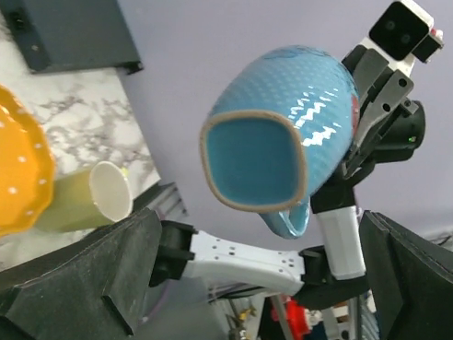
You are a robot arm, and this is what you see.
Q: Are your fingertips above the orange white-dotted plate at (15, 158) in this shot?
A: no
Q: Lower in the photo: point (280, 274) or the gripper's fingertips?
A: point (280, 274)
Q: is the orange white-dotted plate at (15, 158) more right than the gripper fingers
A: no
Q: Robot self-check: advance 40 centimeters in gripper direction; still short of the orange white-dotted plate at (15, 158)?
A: no
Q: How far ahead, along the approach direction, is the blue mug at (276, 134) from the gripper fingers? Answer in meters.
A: 0.031 meters
